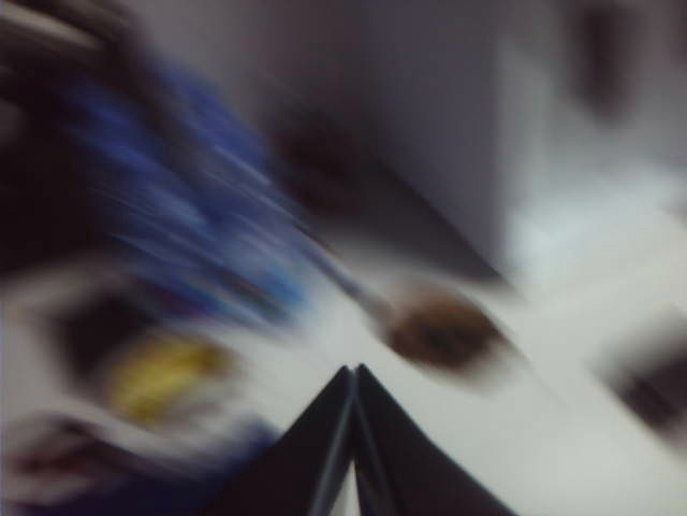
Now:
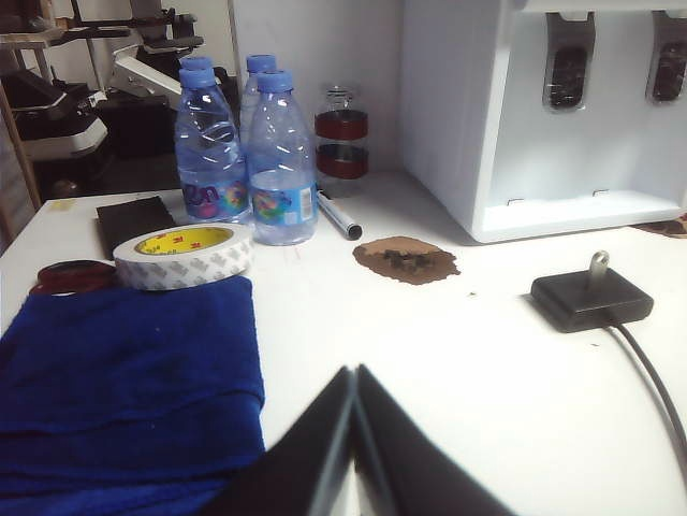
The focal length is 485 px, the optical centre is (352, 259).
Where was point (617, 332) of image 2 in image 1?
out of view
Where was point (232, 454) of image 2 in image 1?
out of view
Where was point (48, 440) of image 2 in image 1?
out of view
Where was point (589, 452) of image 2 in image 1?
out of view
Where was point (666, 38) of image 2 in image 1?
out of view
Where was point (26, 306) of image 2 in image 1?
out of view
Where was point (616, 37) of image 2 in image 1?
out of view
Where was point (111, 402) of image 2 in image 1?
out of view
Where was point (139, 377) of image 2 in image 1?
out of view
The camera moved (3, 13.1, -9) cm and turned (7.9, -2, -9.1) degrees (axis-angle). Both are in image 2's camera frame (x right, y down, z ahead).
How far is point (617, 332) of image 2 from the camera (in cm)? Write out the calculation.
Match in image 1: out of view, so can't triangulate
Estimated depth ≈ 35.2 cm
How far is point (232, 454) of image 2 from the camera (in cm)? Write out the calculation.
Match in image 1: out of view, so can't triangulate
Estimated depth ≈ 24.6 cm
